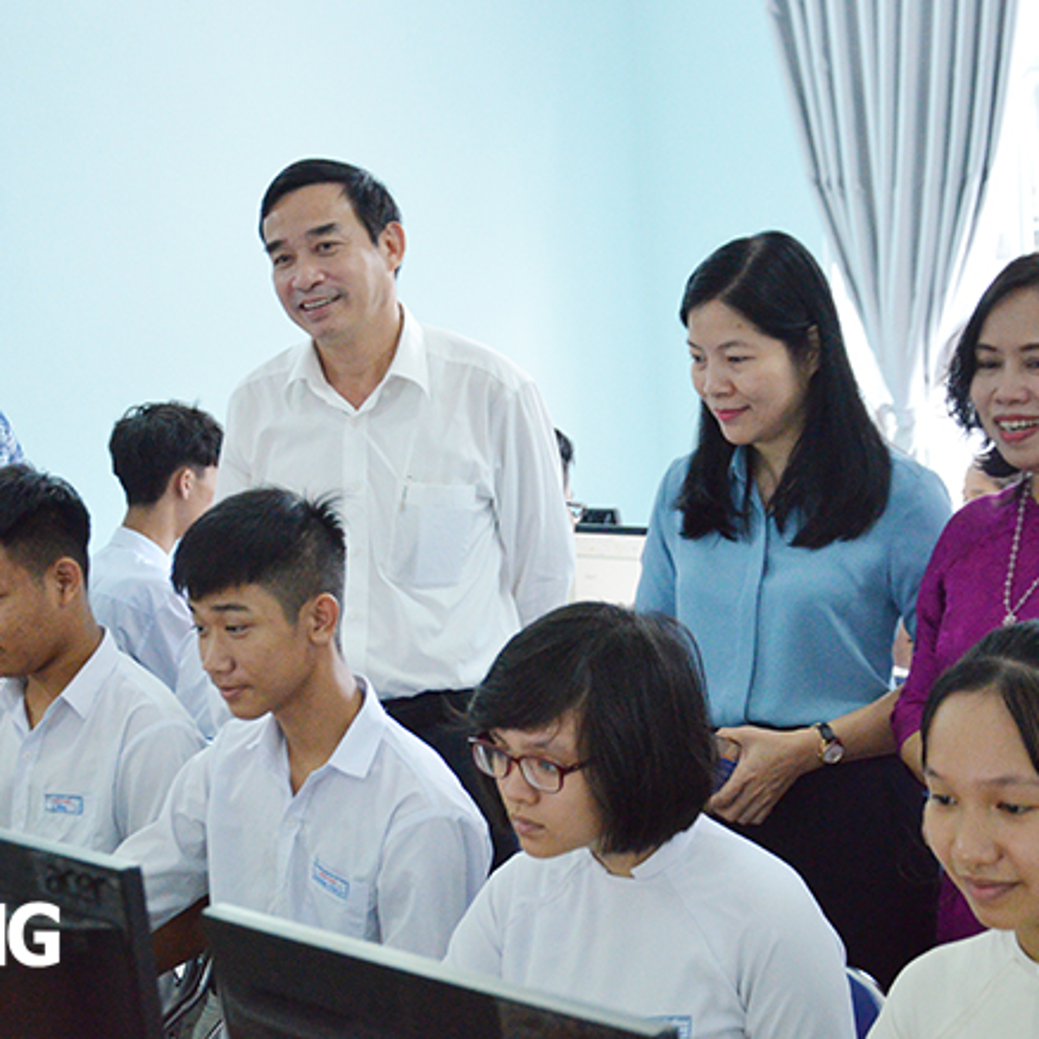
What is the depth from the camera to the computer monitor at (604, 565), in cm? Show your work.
Edges: (625, 525), (625, 606)
Actual span parallel to the image plane: about 21.8 cm
Apparent span = 606 - 525 = 81 px
Focal length: about 1480 px
Distance from the camera = focal length * actual span / apparent span = 1480 * 21.8 / 81 = 398.3 cm
